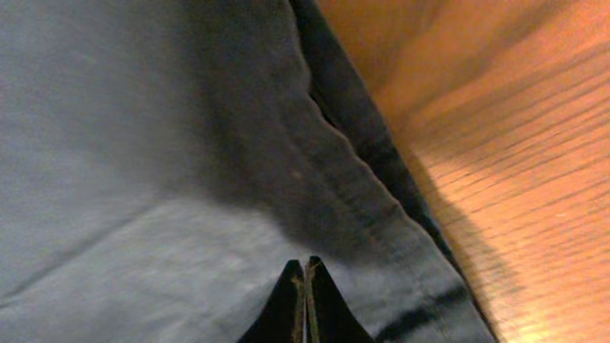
(1) Compute the norm of the vector from the fabric near (144, 143) to the spot at pixel (227, 184). (in centimeters) Tell me briefly.
Solution: ~3.1 centimeters
(2) Compute the norm of the vector from the spot at pixel (494, 315) to the spot at pixel (30, 216). (in centimeters) Tell me briefly.
Solution: ~18.4 centimeters
(3) Compute the norm of the vector from the spot at pixel (257, 27) to the spot at pixel (343, 48). (in centimeters) Tell me briefly.
Solution: ~2.6 centimeters
(4) Compute the norm of the vector from the spot at pixel (155, 58) to the spot at pixel (339, 263). (in centimeters) Tell me briefly.
Solution: ~9.2 centimeters
(5) Quick one: the spot at pixel (494, 315) or the spot at pixel (343, 48), which is farther out from the camera? Answer in a sentence.
Solution: It would be the spot at pixel (494, 315).
(6) Along the viewing direction, how far away is the fabric near (144, 143), in centimeters? Answer in a sentence.
Solution: It's 10.5 centimeters away.
(7) Distance of the spot at pixel (257, 27) from the lens, in centimeters? Tell me briefly.
Solution: About 9.2 centimeters.
